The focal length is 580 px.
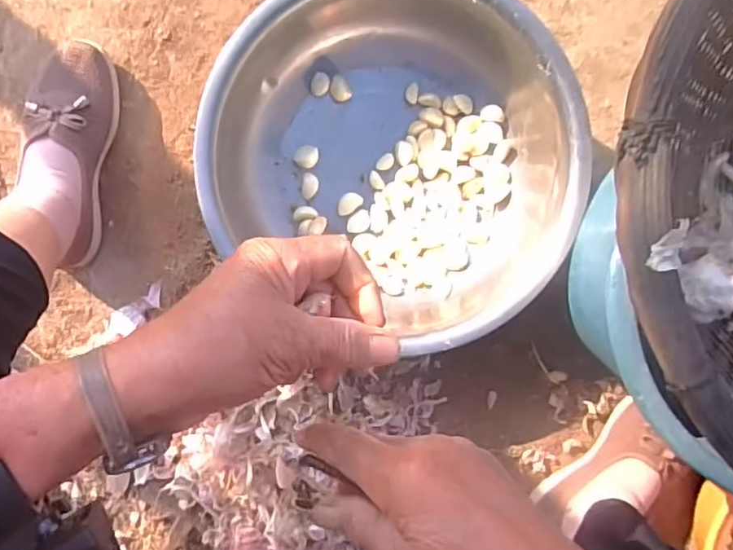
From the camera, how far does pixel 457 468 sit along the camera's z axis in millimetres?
271

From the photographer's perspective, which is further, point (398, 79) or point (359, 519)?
point (398, 79)

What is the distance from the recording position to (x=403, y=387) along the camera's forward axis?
668 millimetres

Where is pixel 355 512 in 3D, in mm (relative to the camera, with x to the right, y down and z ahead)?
(-6, 113, 285)

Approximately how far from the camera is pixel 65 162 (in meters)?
0.55

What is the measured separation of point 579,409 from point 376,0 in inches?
19.58

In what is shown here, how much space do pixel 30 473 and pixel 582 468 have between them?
0.58 meters

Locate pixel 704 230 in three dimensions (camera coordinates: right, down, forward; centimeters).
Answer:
(21.5, -3.0, 38.7)

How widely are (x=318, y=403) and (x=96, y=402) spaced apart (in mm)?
450

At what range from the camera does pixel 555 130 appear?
23.14 inches

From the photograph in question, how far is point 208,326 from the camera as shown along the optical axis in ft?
0.78

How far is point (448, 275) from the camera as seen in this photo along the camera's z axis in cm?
64.4

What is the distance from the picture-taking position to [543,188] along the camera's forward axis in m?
0.61

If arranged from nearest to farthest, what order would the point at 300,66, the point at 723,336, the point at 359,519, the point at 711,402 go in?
1. the point at 359,519
2. the point at 711,402
3. the point at 723,336
4. the point at 300,66

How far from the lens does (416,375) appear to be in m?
0.67

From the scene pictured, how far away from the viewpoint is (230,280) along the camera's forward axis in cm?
25.2

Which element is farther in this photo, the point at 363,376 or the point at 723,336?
the point at 363,376

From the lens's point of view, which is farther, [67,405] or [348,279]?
[348,279]

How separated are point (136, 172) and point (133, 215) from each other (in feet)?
0.16

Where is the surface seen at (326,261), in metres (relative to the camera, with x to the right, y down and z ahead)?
(-0.020, -0.007, 0.276)

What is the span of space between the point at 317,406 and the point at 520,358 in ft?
0.77

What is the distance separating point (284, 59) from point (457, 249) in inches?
10.81

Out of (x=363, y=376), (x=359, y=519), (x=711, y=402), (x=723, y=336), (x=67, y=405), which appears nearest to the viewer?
(x=67, y=405)
